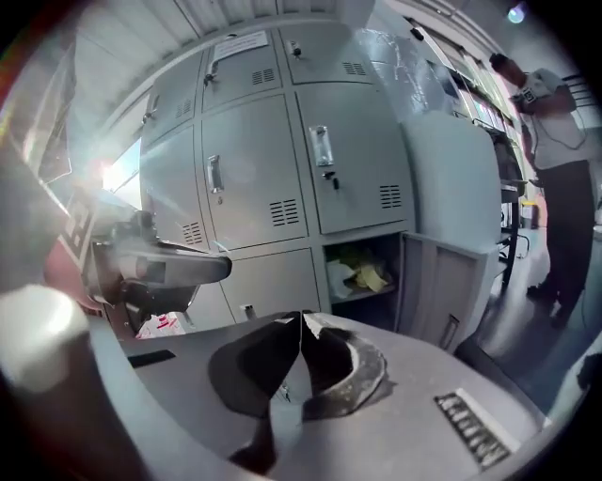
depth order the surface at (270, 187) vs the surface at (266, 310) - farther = The surface at (266, 310)
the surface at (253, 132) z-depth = 31.5 centimetres
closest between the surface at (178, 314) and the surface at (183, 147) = The surface at (183, 147)
